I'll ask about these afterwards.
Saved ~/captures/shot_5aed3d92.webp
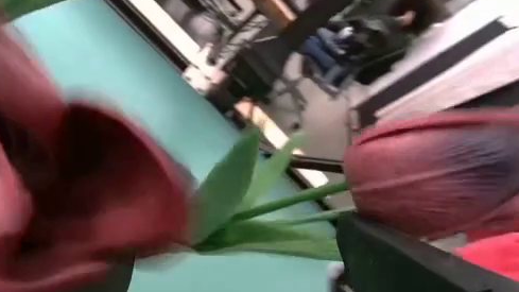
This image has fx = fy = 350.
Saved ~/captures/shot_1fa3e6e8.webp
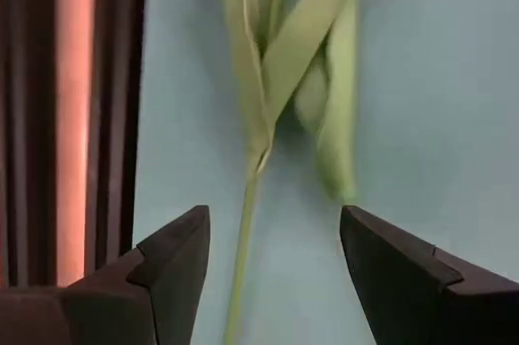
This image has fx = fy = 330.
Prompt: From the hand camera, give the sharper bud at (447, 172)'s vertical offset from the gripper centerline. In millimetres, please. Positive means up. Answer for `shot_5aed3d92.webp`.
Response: +24

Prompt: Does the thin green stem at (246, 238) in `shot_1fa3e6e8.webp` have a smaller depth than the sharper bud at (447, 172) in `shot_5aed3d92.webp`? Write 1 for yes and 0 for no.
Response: 0

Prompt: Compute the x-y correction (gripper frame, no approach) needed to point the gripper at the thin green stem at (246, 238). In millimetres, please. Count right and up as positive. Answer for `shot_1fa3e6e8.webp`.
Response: [-11, -29]

